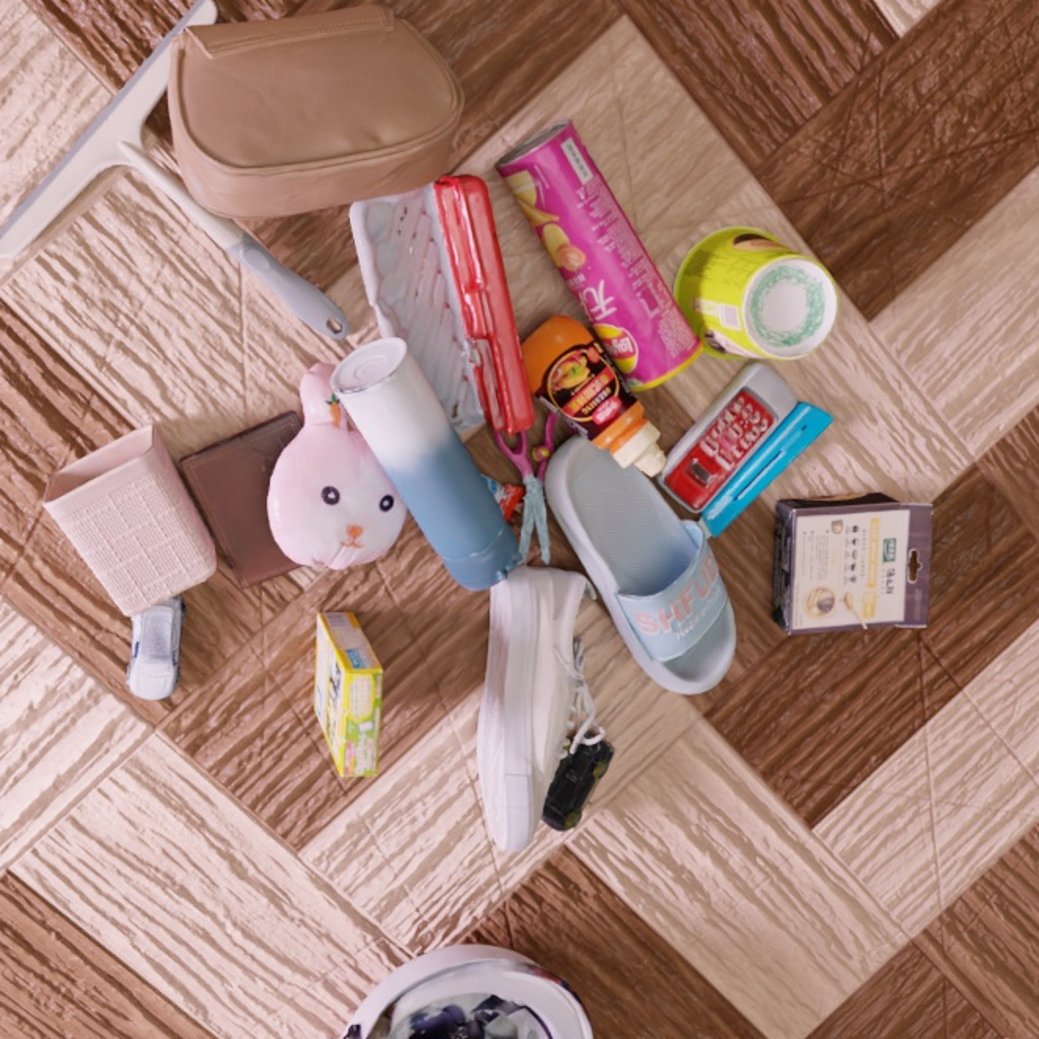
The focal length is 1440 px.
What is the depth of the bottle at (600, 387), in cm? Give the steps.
Opposite edges: (531, 333), (663, 465)
Real span across the view: about 14.8 cm
Apparent span = sqrt((663 - 531)^2 + (465 - 333)^2) = 187 px
Distance from the camera = focal length * real span / apparent span = 1440 * 14.8 / 187 = 114.0 cm
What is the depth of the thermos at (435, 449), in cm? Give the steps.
Opposite edges: (358, 348), (497, 583)
Real span across the view: about 21.0 cm
Apparent span = sqrt((497 - 358)^2 + (583 - 348)^2) = 273 px
Distance from the camera = focal length * real span / apparent span = 1440 * 21.0 / 273 = 110.8 cm
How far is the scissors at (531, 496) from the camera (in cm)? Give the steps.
Opposite edges: (538, 405), (527, 560)
Real span across the view: about 12.7 cm
Apparent span = sqrt((538 - 527)^2 + (560 - 405)^2) = 155 px
Distance from the camera = focal length * real span / apparent span = 1440 * 12.7 / 155 = 118.0 cm
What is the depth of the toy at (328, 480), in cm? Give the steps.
Opposite edges: (302, 377), (390, 549)
Real span across the view: about 15.0 cm
Apparent span = sqrt((390 - 302)^2 + (549 - 377)^2) = 193 px
Distance from the camera = focal length * real span / apparent span = 1440 * 15.0 / 193 = 111.9 cm
